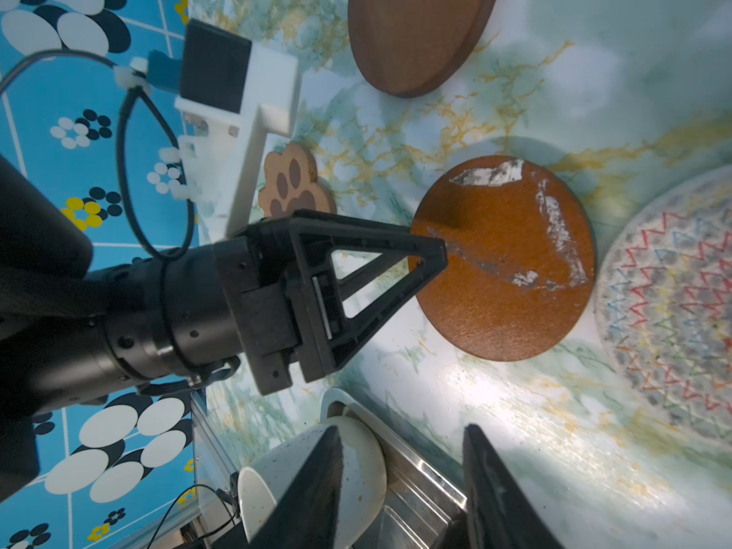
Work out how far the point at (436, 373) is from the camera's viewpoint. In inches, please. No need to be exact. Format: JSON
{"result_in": 9}
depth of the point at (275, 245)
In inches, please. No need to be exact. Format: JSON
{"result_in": 6}
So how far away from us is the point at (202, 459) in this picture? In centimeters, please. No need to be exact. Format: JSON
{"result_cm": 72}
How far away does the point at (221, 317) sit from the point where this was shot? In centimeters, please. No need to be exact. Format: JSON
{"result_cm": 15}
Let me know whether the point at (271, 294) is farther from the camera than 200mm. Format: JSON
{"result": false}
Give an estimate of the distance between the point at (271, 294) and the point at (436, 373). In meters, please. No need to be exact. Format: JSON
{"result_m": 0.14}
